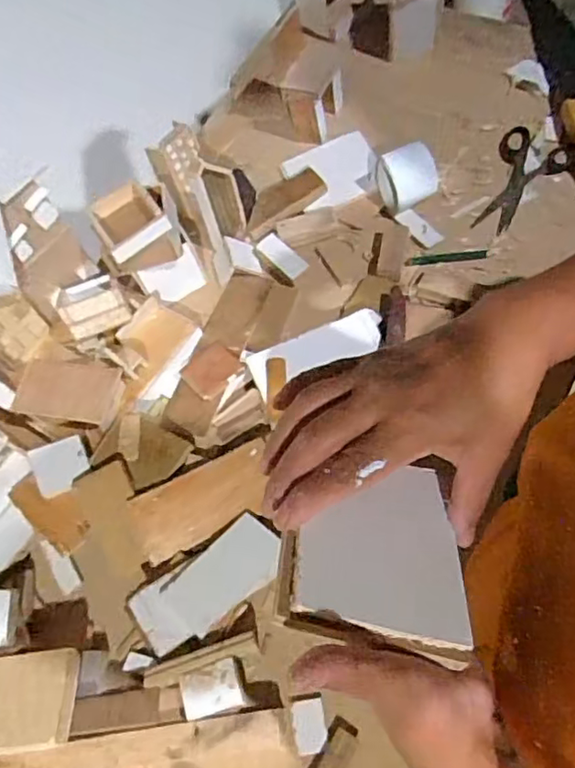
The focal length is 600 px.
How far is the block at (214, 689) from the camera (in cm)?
46.9
